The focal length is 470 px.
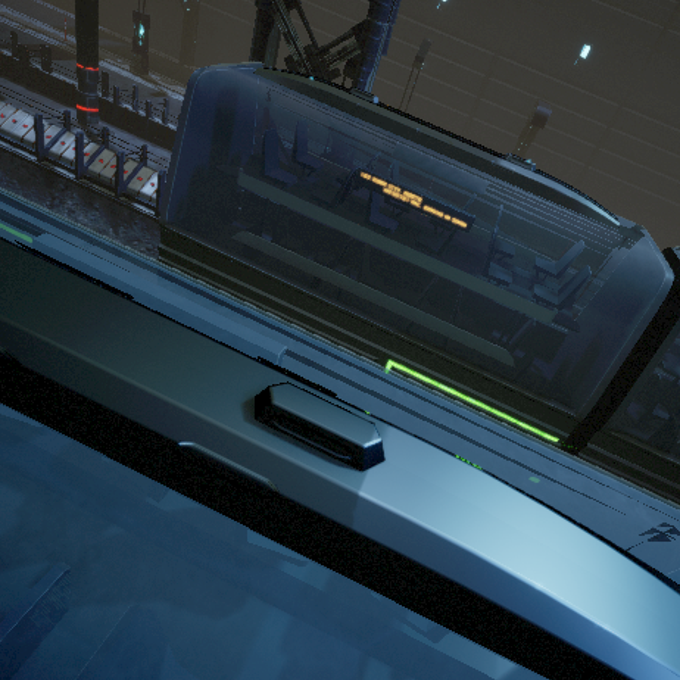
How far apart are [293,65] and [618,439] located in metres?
10.3

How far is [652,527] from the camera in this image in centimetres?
830

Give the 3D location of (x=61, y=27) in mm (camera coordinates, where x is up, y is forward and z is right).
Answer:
(15483, 23463, -13550)

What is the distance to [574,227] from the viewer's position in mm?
22272

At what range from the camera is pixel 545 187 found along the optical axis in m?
6.83

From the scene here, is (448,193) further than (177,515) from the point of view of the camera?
Yes

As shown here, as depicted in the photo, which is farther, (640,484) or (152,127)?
(152,127)

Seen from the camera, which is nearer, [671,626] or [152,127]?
[671,626]

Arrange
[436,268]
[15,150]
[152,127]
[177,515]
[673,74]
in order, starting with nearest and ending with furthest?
[177,515] → [436,268] → [15,150] → [152,127] → [673,74]

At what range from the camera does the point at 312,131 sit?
22.3m

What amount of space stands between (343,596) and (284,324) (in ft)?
19.2

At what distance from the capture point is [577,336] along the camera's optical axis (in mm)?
8899

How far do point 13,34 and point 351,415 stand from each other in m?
21.8

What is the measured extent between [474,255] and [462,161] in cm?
203

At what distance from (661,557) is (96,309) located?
12092 mm

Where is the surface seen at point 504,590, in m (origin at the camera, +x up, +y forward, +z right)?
(-0.85, 1.64, 0.57)

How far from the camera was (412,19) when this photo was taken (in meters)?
20.1

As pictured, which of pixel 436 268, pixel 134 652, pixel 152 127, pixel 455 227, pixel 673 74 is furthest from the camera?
pixel 673 74

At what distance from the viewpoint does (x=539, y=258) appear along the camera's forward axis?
8477 millimetres

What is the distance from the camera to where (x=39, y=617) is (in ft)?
7.71

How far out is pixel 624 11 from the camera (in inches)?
672

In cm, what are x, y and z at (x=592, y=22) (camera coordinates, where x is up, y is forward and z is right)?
(1332, 1752, 1059)

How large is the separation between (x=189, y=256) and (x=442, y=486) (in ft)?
25.9
